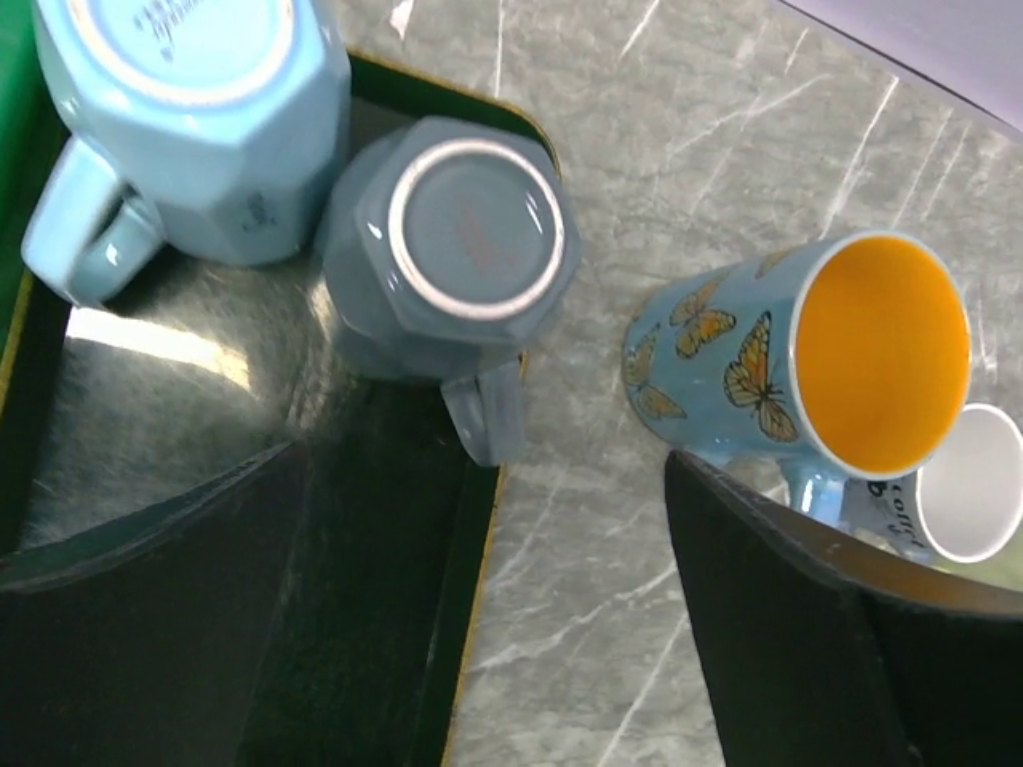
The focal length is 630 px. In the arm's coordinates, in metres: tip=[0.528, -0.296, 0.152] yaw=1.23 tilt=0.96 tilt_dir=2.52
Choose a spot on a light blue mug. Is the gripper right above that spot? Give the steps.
Light blue mug: pixel (816, 358)
Going straight down, the gripper lands at: (387, 435)
Error right in the picture ≈ 0.165 m
Error up in the picture ≈ 0.035 m
Picture right, in the arm's axes = (cos(yaw), sin(yaw)) = (cos(1.23), sin(1.23)) = (0.334, 0.942)
Picture up, in the arm's axes = (-sin(yaw), cos(yaw)) = (-0.942, 0.334)
Move = error right × picture right + error up × picture up = 0.165 × (0.334, 0.942) + 0.035 × (-0.942, 0.334) = (0.022, 0.167) m
Goal = tip + move = (0.528, -0.296) + (0.022, 0.167) = (0.550, -0.129) m
Length of the move = √(0.022² + 0.167²) = 0.168 m
Lined up (within 0.02 m)? 0.168 ≥ 0.02, so no
